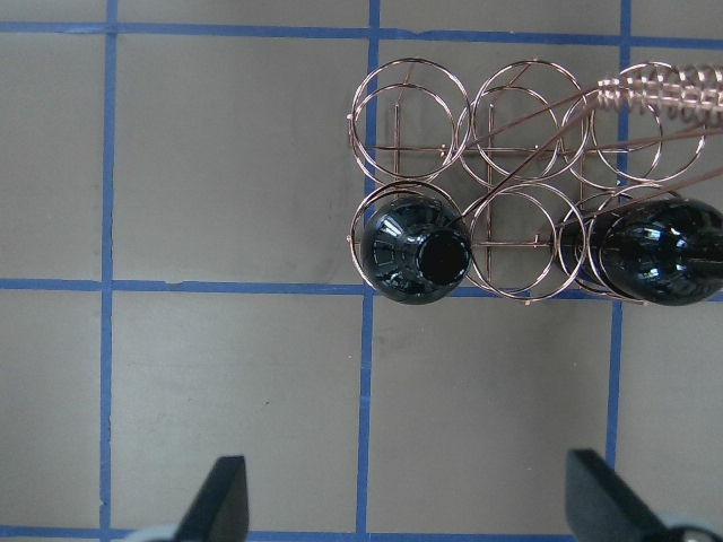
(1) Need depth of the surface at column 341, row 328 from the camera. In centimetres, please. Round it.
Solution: Looking through the camera, the surface at column 341, row 328 is about 49 centimetres away.
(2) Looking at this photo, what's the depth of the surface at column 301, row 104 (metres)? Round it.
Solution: The z-distance from the camera to the surface at column 301, row 104 is 0.48 metres.
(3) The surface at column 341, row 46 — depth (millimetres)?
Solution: The estimated depth of the surface at column 341, row 46 from the camera is 483 millimetres.
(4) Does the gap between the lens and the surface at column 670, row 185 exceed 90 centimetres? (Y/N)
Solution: N
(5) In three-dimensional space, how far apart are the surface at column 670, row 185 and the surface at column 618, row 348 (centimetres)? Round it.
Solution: Going straight from the surface at column 670, row 185 to the surface at column 618, row 348 covers 16 centimetres.
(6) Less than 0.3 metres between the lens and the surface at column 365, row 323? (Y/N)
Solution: N
